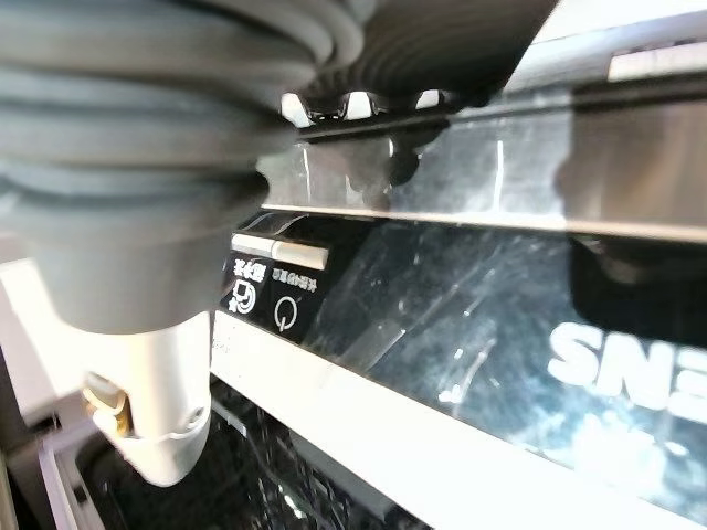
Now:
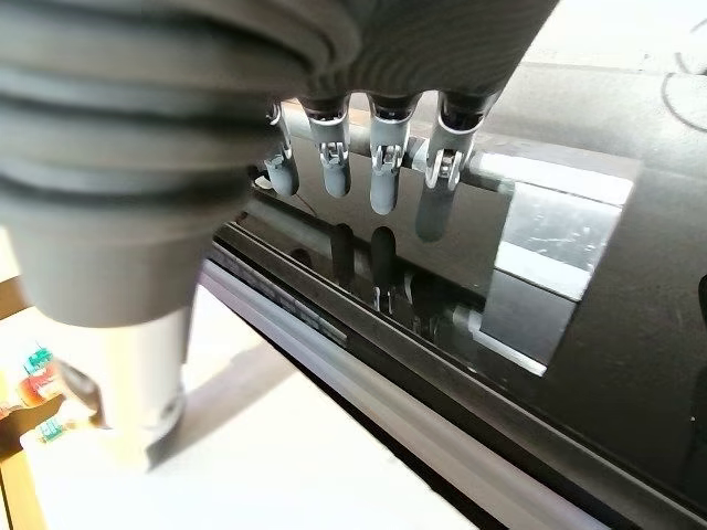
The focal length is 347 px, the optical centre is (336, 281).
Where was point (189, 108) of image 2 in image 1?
on the gripper
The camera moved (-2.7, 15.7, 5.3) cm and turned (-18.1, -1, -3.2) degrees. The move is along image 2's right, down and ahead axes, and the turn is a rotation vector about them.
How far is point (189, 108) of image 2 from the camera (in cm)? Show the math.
Same point in image 1: it moves with the camera, so can't triangulate
Depth by eye ≈ 4.7 cm
